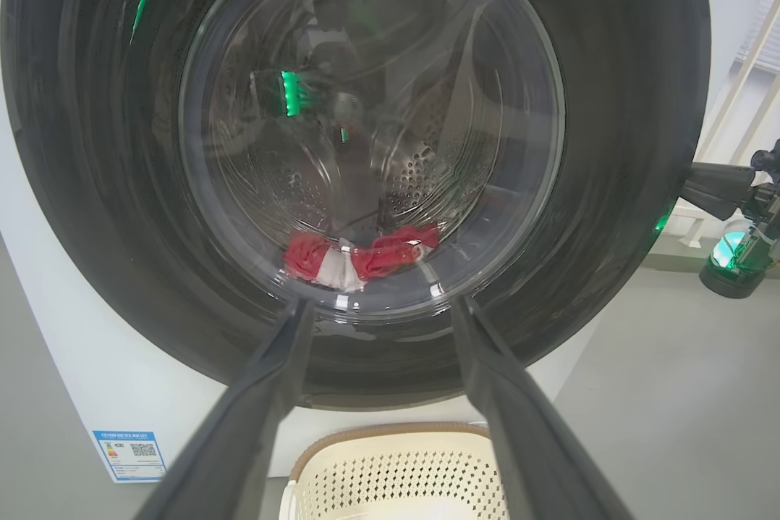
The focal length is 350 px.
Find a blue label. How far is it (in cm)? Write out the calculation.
Pixel: (129, 454)
Opposite edges: (103, 456), (163, 456)
Span in the image = 163 - 103 = 60 px
True span ≈ 7.6 cm
Distance from the camera = focal length * true span / span in the image = 350 * 7.6 / 60 = 44.3 cm
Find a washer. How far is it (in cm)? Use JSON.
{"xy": [85, 361], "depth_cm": 35.8}
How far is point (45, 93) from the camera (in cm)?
20.4
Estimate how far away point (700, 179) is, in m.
0.274
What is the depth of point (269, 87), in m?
0.299
